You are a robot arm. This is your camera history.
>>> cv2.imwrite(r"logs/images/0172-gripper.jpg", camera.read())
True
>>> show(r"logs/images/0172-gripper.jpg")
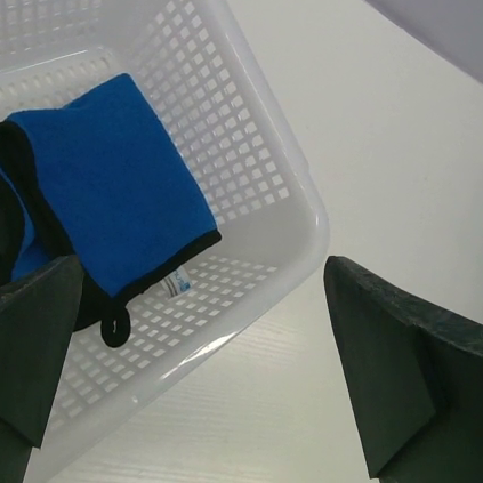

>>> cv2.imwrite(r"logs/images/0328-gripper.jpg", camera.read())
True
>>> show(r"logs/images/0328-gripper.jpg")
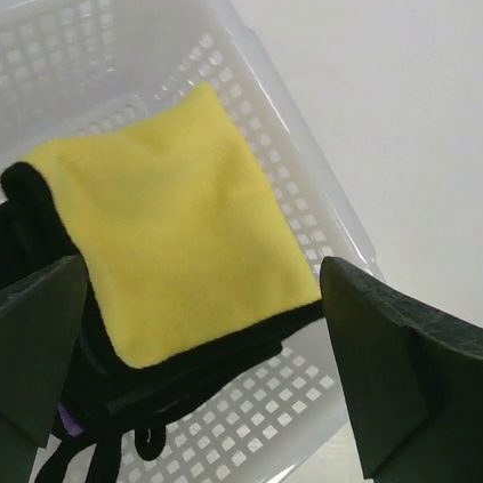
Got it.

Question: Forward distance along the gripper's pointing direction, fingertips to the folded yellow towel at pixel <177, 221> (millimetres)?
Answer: around 72 millimetres

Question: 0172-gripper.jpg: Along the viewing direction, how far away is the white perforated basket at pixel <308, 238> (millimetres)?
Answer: around 301 millimetres

